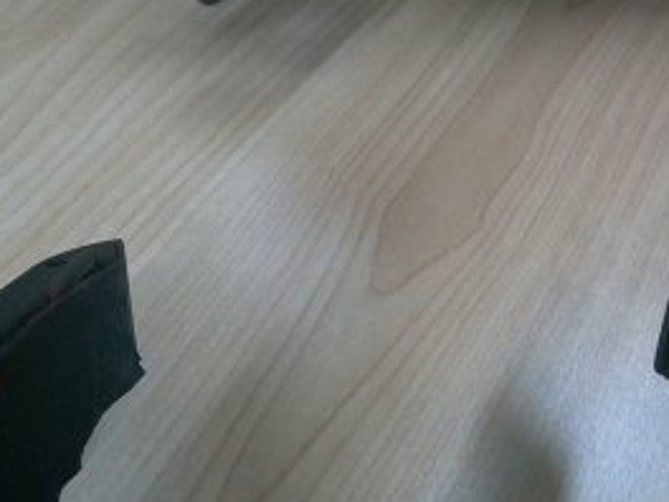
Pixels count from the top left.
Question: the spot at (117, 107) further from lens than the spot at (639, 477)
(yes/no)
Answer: yes

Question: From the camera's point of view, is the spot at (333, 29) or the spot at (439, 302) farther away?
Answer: That would be the spot at (333, 29).

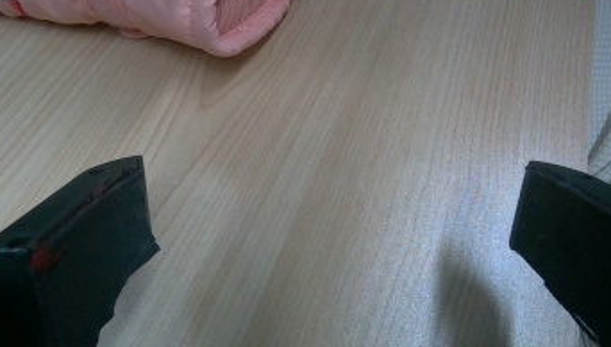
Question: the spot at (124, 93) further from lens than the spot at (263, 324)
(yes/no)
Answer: yes

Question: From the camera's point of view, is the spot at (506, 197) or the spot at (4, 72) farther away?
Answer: That would be the spot at (4, 72).

